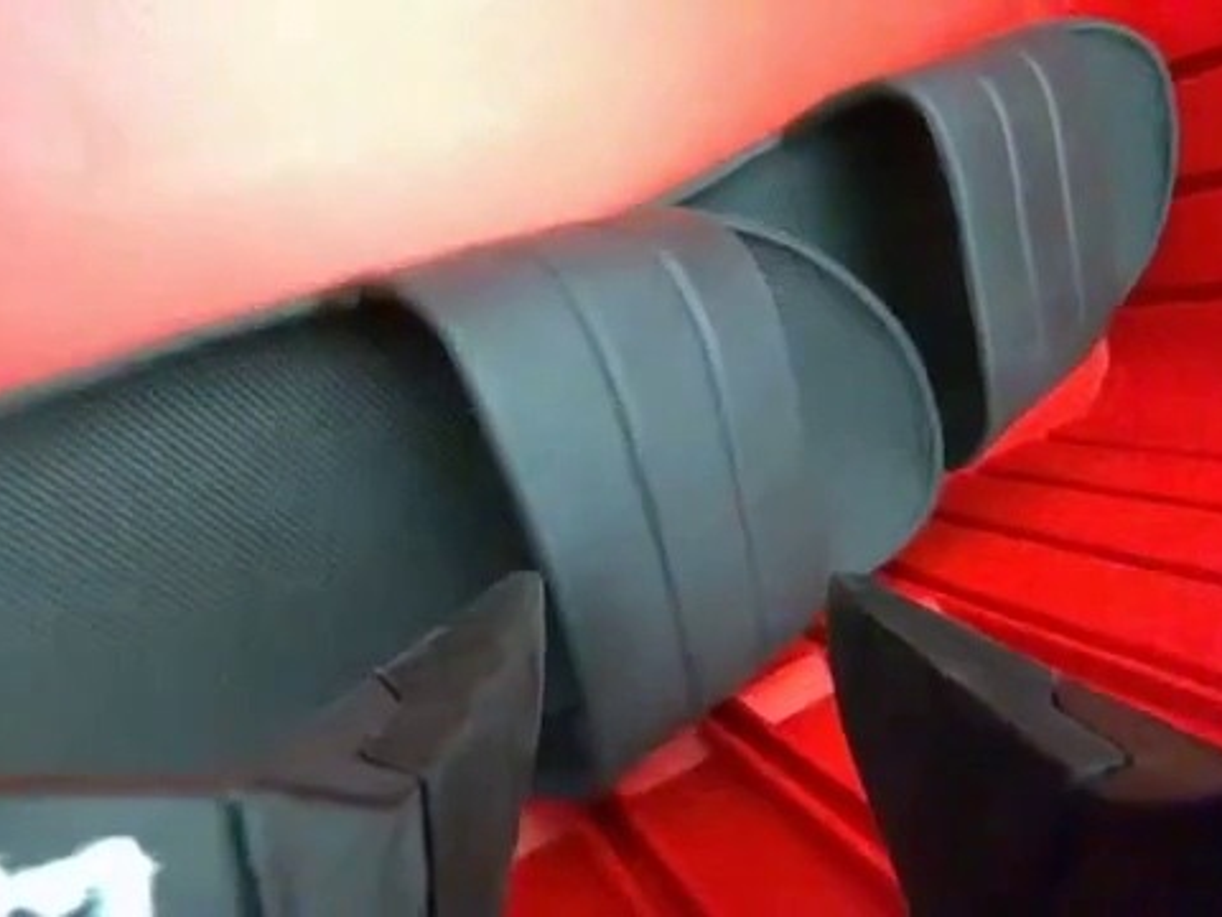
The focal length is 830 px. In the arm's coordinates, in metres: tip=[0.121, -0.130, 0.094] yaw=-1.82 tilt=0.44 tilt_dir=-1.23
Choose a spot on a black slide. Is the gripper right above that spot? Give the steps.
Black slide: pixel (971, 177)
Spot straight below the gripper: (611, 559)
Offset right in the image ~ 0.087 m
Offset up in the image ~ 0.069 m
Image right, in the arm's axes = (cos(yaw), sin(yaw)) = (cos(-1.82), sin(-1.82)) = (-0.247, -0.969)
Image up, in the arm's axes = (-sin(yaw), cos(yaw)) = (0.969, -0.247)
Move = offset right * image right + offset up * image up = 0.087 * (-0.247, -0.969) + 0.069 * (0.969, -0.247) = (0.045, -0.101) m
Target = tip + move = (0.121, -0.130) + (0.045, -0.101) = (0.166, -0.231) m
Distance to move = sqrt(0.045**2 + (-0.101)**2) = 0.111 m
Lined up (within 0.02 m)? 0.111 >= 0.02, so no
